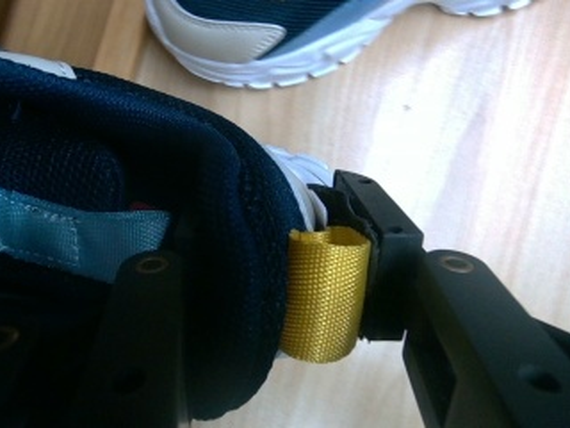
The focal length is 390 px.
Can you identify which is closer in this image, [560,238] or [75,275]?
[75,275]

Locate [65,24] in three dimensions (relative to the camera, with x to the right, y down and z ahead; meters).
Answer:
(-0.123, -0.106, 0.205)

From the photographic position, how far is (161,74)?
0.208 m

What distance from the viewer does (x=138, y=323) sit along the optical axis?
60 millimetres

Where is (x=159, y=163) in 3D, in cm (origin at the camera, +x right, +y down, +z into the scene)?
(-3.1, -1.3, 9.3)

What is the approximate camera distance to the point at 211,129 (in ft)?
0.291

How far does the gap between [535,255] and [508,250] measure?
0.046ft

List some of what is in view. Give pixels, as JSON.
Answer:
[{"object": "navy mesh shoe", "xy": [84, 268]}]

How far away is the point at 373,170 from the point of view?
20.9 cm

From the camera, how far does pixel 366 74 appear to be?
211 millimetres

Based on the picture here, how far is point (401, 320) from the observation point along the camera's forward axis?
0.292 feet

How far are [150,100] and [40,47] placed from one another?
16.9cm

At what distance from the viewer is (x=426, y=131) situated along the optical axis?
8.30 inches

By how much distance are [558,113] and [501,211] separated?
60 mm

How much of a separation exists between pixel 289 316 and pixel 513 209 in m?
0.175

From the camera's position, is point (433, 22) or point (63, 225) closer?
point (63, 225)

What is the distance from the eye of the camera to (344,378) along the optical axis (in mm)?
205
